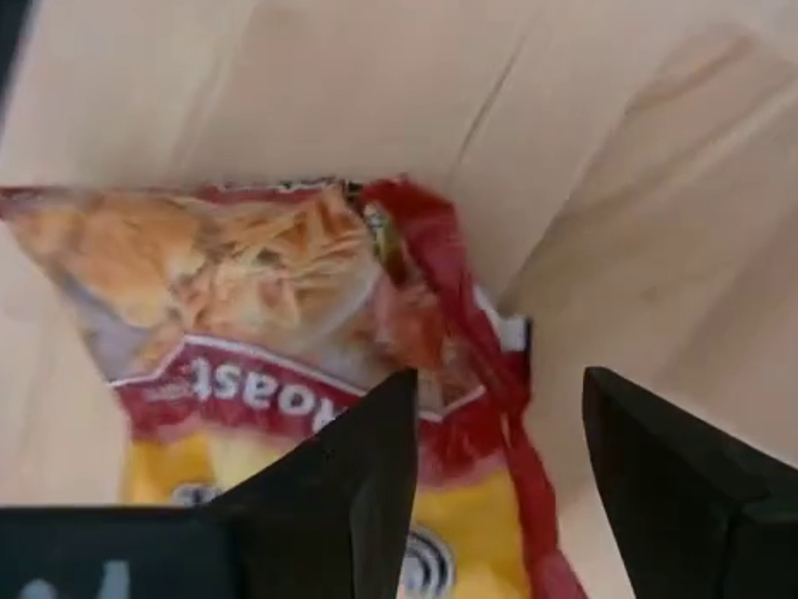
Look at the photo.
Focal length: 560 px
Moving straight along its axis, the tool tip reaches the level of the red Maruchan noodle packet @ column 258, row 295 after 1.0 cm.
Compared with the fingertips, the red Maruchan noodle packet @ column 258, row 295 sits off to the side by 5.1 cm to the left.
